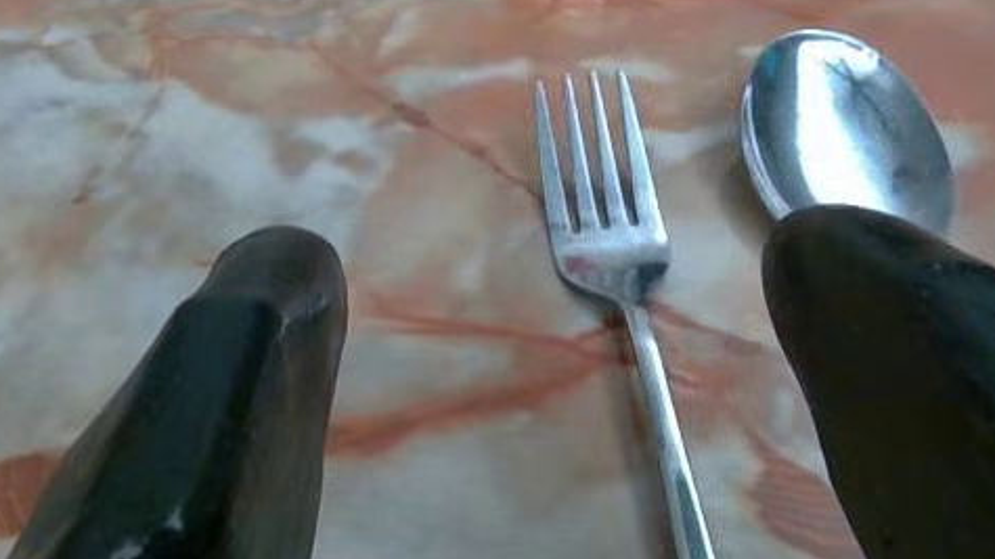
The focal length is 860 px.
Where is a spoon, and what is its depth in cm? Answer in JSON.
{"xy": [836, 124], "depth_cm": 16.6}
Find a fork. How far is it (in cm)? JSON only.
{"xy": [612, 256], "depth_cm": 17.3}
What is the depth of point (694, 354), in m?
0.159
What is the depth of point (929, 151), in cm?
16.7
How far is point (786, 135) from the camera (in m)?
0.170
